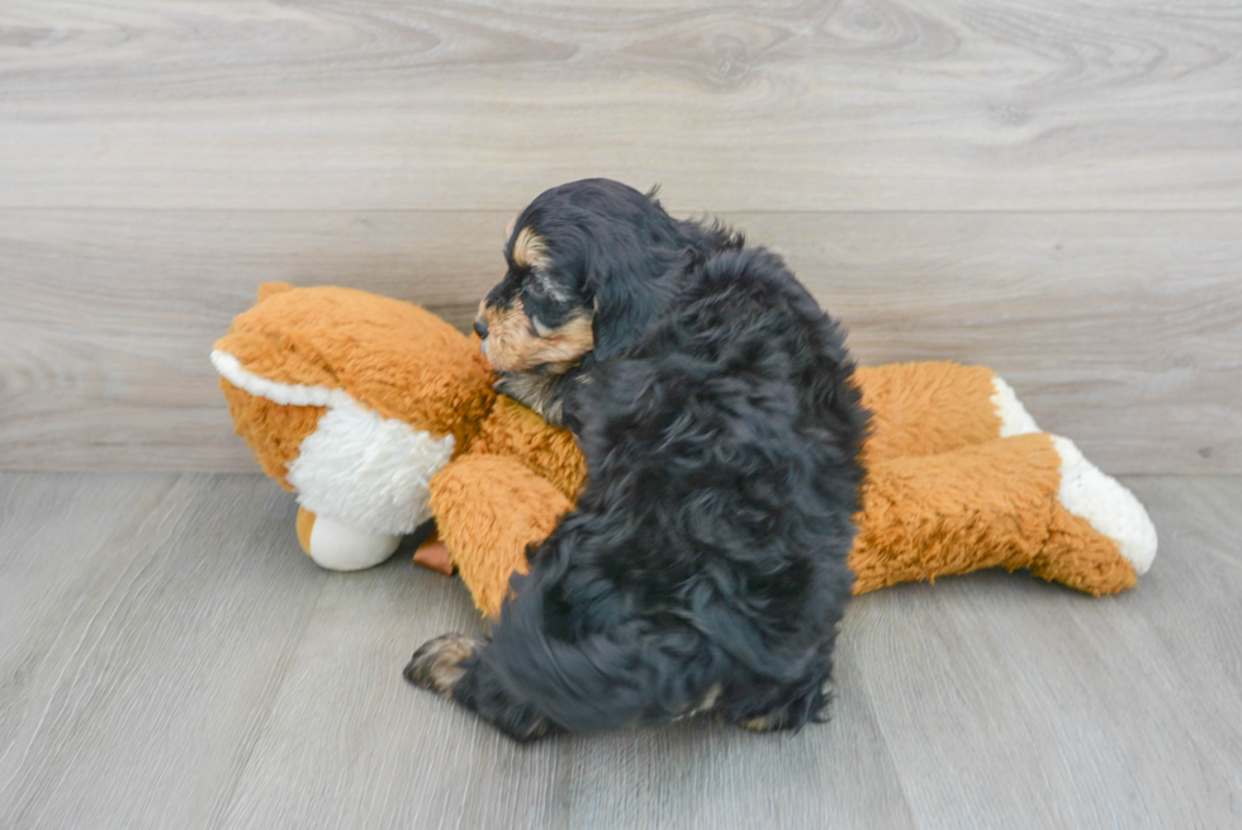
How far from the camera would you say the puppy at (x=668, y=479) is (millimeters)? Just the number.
449
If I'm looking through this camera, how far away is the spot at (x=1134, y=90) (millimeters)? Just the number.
624
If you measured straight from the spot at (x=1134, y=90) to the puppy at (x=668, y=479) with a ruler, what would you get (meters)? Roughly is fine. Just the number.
0.39
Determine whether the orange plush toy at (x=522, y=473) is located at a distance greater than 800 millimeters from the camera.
No
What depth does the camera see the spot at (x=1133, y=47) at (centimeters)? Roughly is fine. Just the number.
62
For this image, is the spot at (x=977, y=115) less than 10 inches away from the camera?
No
